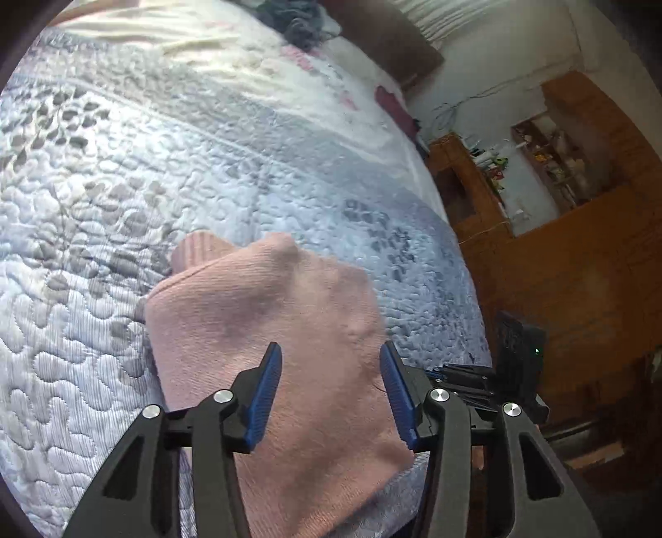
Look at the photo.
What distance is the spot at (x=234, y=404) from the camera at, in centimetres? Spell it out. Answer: Seven centimetres
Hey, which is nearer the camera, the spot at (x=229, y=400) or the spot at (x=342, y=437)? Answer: The spot at (x=229, y=400)
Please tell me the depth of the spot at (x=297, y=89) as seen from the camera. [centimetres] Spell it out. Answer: Fifty-one centimetres
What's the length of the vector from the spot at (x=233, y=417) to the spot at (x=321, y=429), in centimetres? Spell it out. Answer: Twelve centimetres
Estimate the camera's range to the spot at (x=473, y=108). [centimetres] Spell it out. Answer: One hundred sixty-four centimetres
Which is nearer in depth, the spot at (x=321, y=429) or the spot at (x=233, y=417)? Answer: The spot at (x=233, y=417)
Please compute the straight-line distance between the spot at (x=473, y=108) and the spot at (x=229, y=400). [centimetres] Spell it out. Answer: Two hundred sixty-one centimetres
